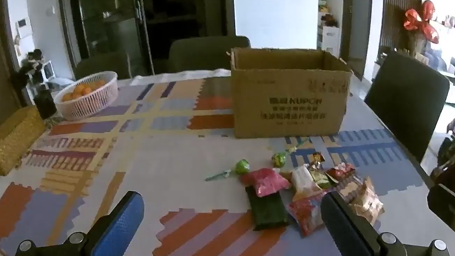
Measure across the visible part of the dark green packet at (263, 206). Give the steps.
True size ≈ 4.8 cm
Endpoints: (250, 209), (283, 202)
Apparent size = √((283 - 250)² + (209 - 202)²) = 34 px
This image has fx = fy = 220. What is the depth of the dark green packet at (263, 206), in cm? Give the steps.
Distance = focal length · true size / apparent size = 220 · 4.8 / 34 = 31.1 cm
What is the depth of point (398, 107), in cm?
68.2
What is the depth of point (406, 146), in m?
0.64
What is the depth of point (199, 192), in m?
0.34
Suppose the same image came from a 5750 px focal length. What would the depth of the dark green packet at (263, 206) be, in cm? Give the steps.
Distance = focal length · true size / apparent size = 5750 · 4.8 / 34 = 811.8 cm
